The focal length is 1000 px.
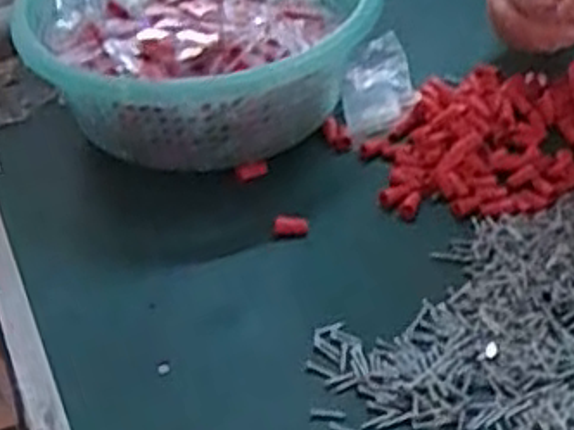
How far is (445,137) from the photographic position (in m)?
0.743

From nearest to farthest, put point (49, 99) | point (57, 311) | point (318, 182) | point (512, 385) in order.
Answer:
point (512, 385), point (57, 311), point (318, 182), point (49, 99)

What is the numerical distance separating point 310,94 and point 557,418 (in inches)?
11.14

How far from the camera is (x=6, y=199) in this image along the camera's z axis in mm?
741

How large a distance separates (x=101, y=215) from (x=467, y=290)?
263mm

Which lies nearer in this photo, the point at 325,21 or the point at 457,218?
the point at 457,218

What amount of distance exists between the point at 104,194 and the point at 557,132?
0.337 meters

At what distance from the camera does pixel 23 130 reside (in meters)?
0.806

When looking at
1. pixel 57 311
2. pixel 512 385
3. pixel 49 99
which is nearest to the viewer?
pixel 512 385

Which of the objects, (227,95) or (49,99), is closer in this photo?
(227,95)

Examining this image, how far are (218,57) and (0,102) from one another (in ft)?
0.789

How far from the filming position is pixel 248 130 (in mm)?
714

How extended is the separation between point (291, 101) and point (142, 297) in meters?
0.177

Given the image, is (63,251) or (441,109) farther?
(441,109)

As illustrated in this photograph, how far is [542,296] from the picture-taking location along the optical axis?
0.628 meters

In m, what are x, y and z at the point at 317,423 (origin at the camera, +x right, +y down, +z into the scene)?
(0.016, 0.116, 0.567)

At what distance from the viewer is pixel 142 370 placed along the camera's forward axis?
60.5 centimetres

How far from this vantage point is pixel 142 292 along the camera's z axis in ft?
2.149

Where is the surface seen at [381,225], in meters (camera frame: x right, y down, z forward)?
(0.064, 0.007, 0.689)

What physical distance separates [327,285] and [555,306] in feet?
0.456

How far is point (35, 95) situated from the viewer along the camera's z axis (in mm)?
843

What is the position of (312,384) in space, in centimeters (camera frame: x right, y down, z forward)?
(1.4, 9.8, 58.7)

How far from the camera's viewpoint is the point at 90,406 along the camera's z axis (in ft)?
1.911
